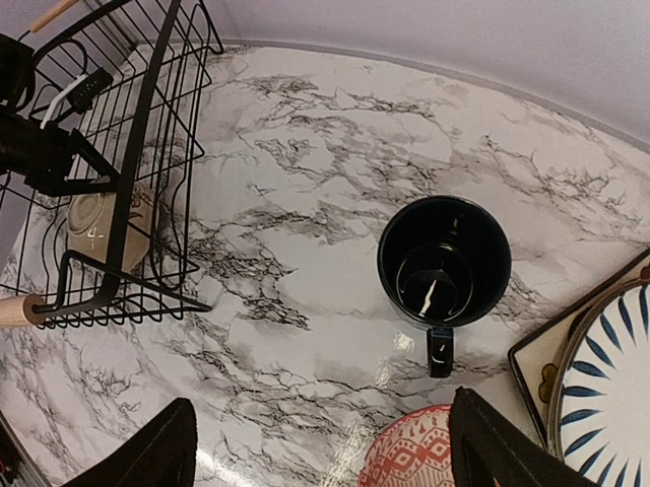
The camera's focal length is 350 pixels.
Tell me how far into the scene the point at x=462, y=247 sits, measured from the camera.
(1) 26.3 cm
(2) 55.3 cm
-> (1) 26.3 cm
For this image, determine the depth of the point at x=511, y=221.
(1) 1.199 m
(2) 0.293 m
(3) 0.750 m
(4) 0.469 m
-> (2) 0.293 m
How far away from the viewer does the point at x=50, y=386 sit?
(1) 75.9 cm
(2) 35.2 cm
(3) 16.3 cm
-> (2) 35.2 cm
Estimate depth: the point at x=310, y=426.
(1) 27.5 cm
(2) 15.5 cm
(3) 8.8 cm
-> (1) 27.5 cm
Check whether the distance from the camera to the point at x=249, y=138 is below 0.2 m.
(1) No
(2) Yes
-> (1) No
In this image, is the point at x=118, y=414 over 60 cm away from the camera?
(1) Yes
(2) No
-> (2) No
